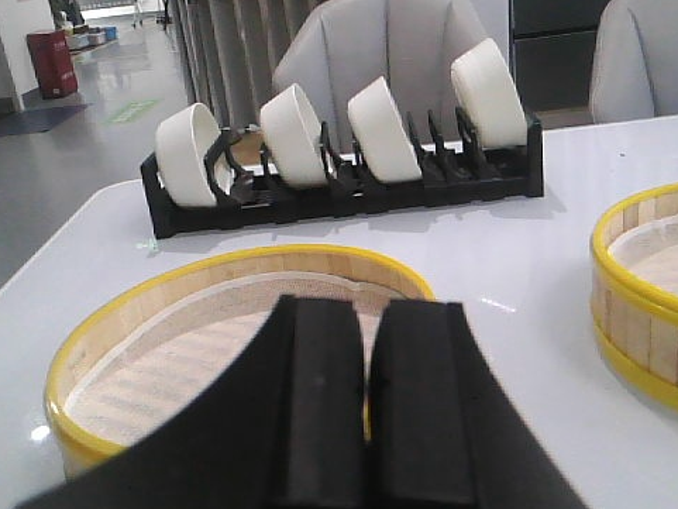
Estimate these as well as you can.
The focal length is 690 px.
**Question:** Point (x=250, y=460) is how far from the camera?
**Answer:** 7.6 cm

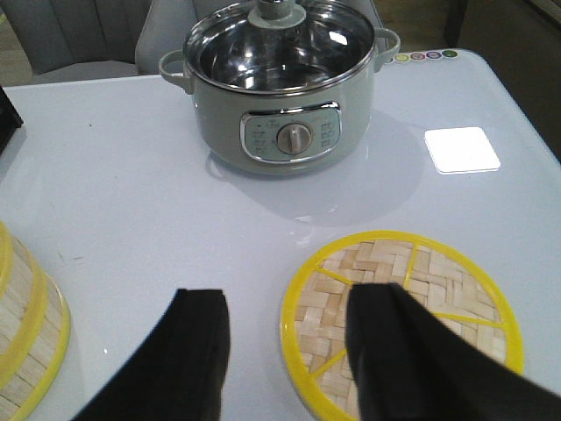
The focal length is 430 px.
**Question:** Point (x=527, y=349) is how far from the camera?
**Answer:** 40.9 cm

